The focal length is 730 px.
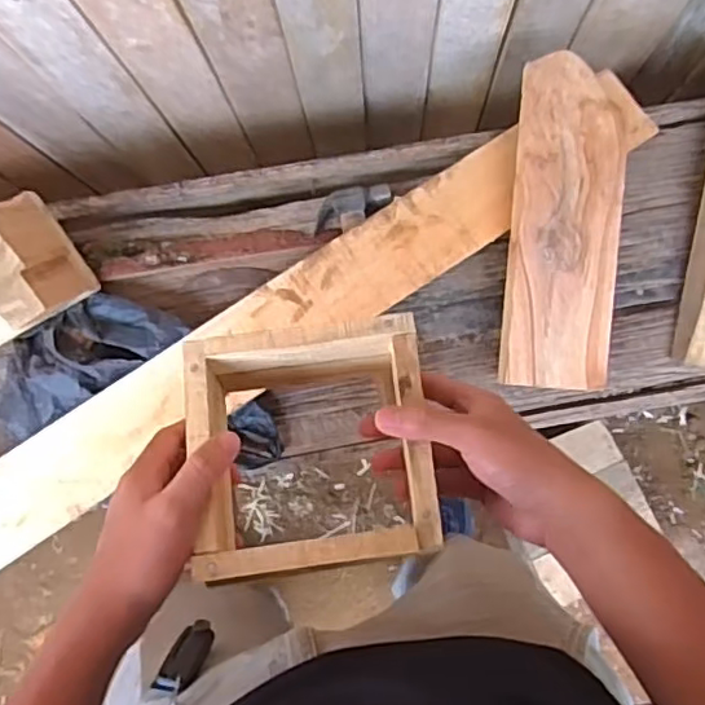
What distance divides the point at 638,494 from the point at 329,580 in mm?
557

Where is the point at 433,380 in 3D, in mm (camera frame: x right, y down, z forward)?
(58, 20, 504)

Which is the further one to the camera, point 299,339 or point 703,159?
point 703,159

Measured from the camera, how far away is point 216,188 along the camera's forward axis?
0.843m

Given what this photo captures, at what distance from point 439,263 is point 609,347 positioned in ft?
0.702

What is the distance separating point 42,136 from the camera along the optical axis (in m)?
0.923

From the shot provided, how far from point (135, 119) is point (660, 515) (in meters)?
1.068

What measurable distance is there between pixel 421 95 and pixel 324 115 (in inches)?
5.03

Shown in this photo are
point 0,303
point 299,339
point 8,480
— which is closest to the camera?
point 299,339

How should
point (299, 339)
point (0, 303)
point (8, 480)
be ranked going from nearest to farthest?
point (299, 339), point (0, 303), point (8, 480)

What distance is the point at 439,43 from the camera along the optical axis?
2.696 feet

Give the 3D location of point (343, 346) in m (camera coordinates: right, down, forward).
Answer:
(-0.005, -0.004, 0.485)

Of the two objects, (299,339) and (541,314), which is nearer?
(299,339)

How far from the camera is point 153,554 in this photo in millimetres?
421

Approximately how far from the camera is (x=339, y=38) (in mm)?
777

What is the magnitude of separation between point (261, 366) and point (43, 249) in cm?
35.3

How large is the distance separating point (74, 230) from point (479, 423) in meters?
0.568

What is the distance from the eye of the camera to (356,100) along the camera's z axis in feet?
3.022

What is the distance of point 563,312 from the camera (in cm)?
77.2

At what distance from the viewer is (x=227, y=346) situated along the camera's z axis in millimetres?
481

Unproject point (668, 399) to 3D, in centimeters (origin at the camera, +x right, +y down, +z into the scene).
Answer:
(36.3, 5.3, 80.7)

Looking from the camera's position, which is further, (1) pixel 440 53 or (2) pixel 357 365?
(1) pixel 440 53

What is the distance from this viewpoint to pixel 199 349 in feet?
1.575
